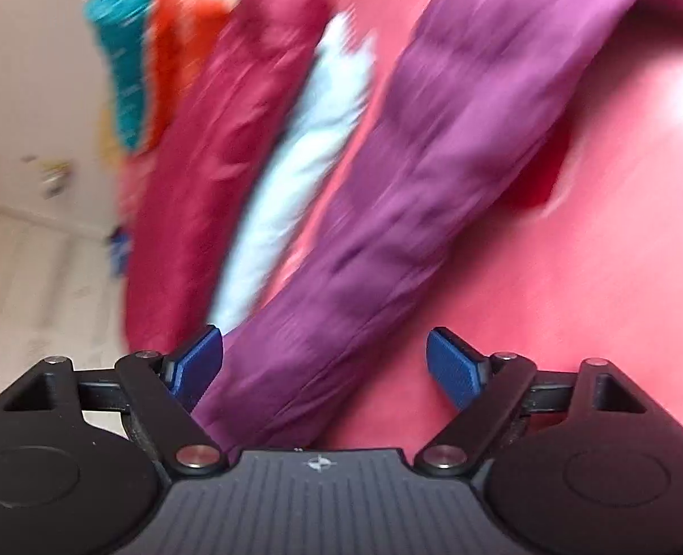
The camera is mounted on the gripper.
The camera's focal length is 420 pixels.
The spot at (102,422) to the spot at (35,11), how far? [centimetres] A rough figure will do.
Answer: 219 centimetres
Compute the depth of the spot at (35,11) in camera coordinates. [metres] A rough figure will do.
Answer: 1.20 metres
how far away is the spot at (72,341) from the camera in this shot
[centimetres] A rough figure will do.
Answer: 213 centimetres
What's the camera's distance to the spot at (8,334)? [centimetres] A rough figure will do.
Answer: 192 centimetres
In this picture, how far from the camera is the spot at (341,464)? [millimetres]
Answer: 62 millimetres
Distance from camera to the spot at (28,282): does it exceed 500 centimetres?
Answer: Nope
